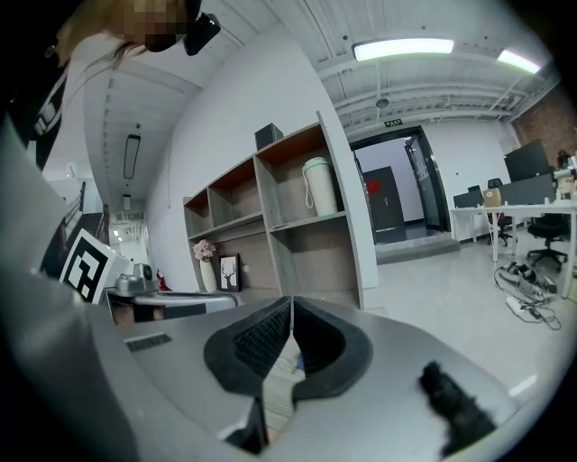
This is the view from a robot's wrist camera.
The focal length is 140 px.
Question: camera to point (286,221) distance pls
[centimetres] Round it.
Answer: Depth: 55 centimetres.

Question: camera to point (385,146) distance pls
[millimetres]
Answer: 2704 millimetres or so.

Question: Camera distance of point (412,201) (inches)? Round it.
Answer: Roughly 103 inches.

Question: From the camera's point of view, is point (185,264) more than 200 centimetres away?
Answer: Nope

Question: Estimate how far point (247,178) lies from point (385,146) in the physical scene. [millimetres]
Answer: Roughly 3823 millimetres in a straight line.

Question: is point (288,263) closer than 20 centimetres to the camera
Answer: Nope

